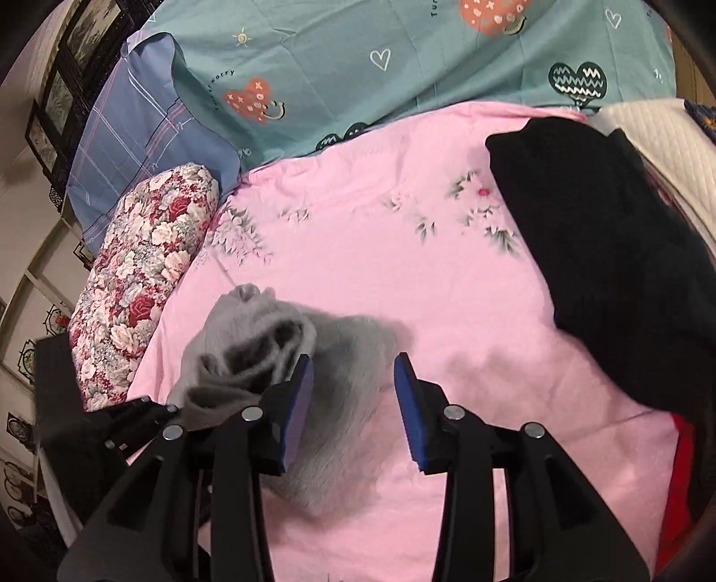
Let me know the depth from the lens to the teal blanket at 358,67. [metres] 0.414 meters
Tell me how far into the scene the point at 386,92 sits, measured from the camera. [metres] 0.446 meters
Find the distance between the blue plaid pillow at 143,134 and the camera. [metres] 0.587 meters
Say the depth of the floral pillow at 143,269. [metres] 0.503 meters
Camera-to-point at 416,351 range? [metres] 0.255 meters
